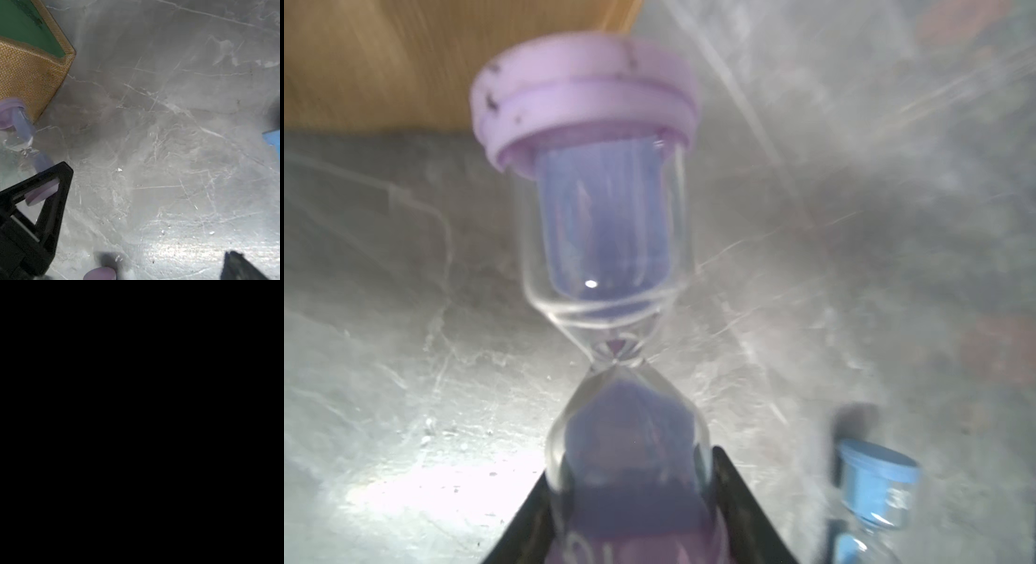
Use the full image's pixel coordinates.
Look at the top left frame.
quick q: the spot at pixel column 218, row 168 under 500 mm from the cam?
A) Yes
B) No
Answer: A
Please give distance of the spot at pixel column 150, row 57 from the spot at pixel column 248, row 133.
A) 126 mm
B) 59 mm
Answer: A
Measure the straight-line distance from the spot at pixel column 217, row 85 to the spot at pixel column 31, row 15.
A) 971 mm
B) 513 mm
C) 271 mm
D) 143 mm
Answer: C
